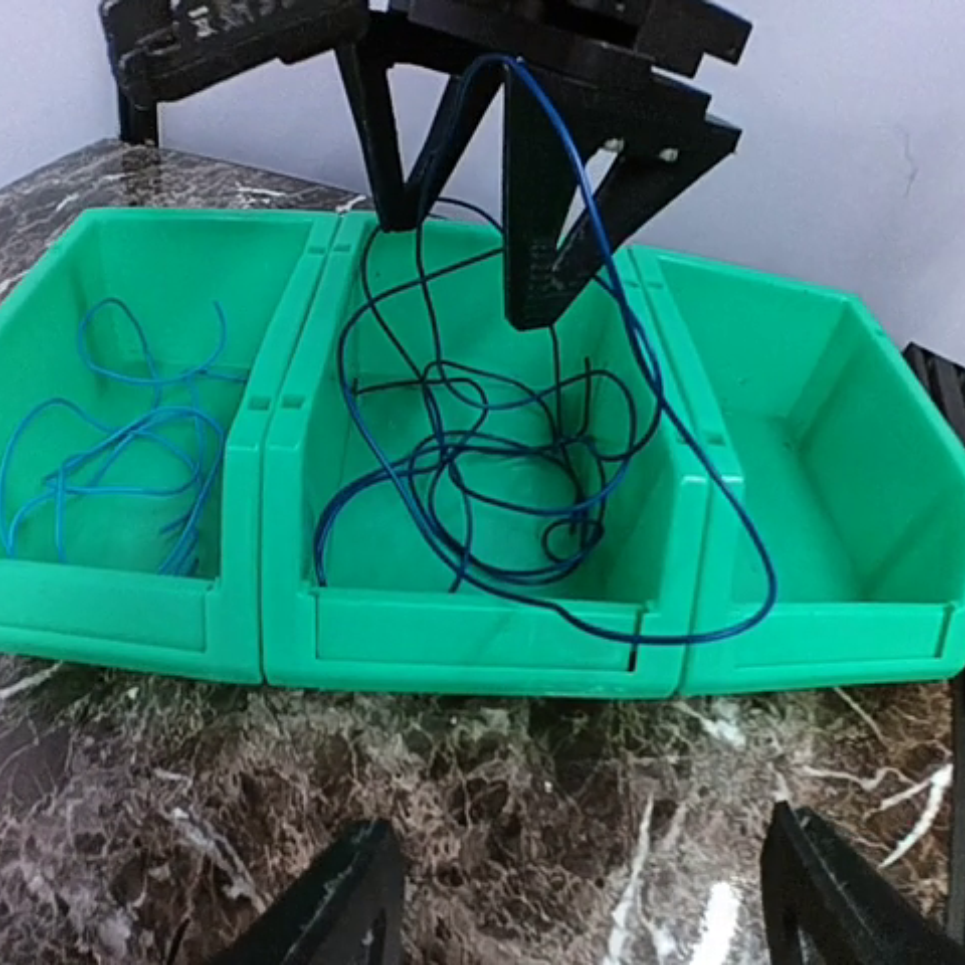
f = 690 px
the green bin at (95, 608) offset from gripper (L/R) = left 13.6 cm
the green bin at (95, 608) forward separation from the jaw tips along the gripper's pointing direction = 7.0 cm
